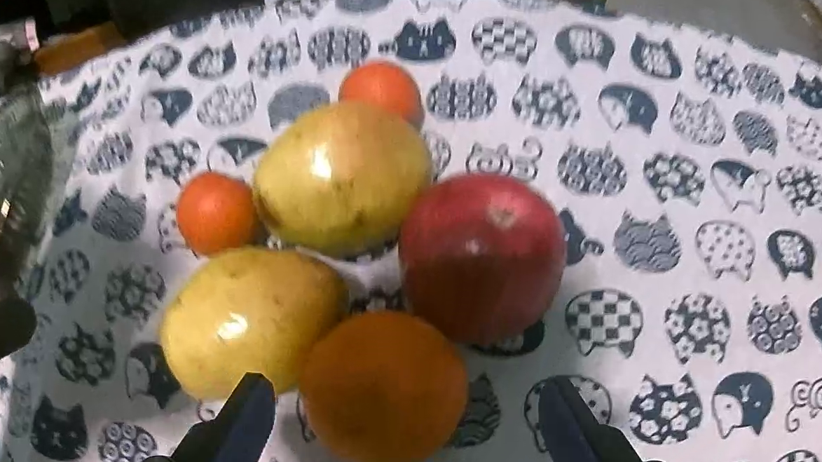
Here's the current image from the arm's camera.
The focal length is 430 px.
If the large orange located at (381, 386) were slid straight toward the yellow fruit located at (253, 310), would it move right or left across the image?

left

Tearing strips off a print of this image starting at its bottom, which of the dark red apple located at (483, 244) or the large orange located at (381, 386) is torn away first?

the large orange

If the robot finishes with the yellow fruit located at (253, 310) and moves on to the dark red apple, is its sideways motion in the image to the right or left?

right

